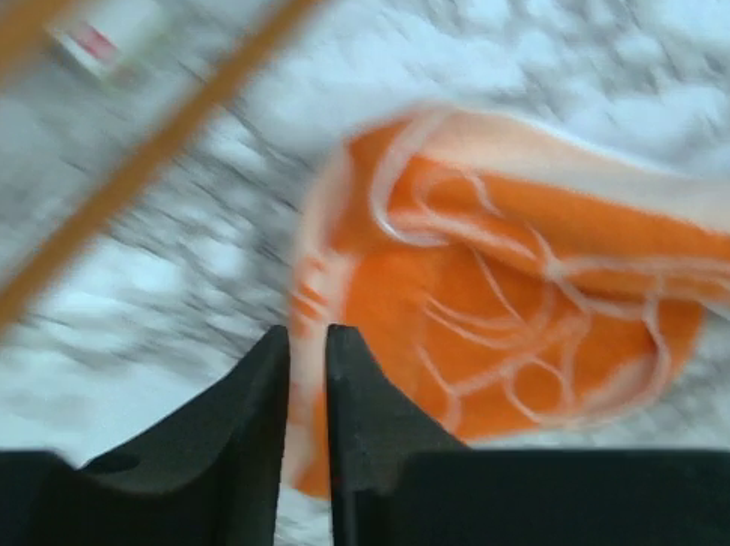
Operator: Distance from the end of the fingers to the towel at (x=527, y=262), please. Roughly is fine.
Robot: ~0.29 m
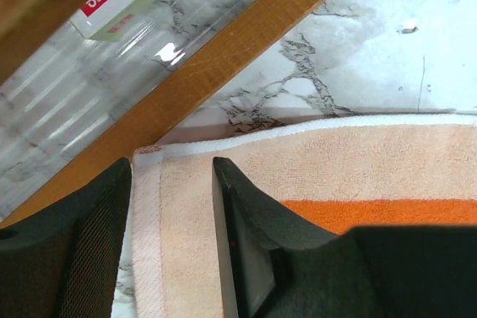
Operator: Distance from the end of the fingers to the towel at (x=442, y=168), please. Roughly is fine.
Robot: ~0.17 m
